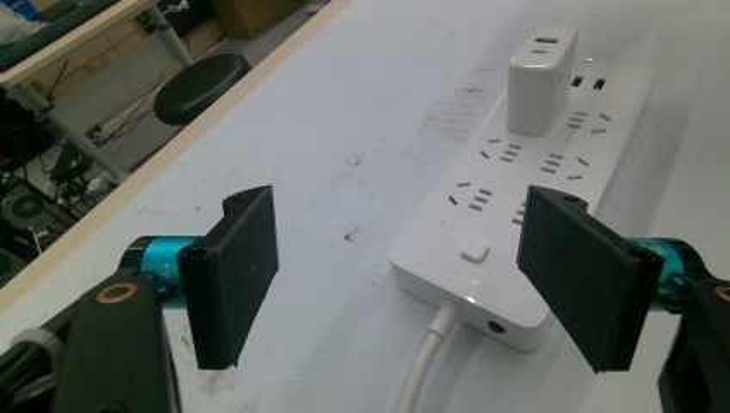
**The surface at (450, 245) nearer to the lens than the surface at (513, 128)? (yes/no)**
Yes

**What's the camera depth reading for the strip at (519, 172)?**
Approx. 22.3 cm

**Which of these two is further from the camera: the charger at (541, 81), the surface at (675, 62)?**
The surface at (675, 62)

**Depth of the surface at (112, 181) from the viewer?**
Approx. 158.7 cm

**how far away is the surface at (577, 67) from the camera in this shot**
Approx. 27.0 cm

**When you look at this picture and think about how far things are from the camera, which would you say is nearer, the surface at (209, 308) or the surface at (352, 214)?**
The surface at (209, 308)

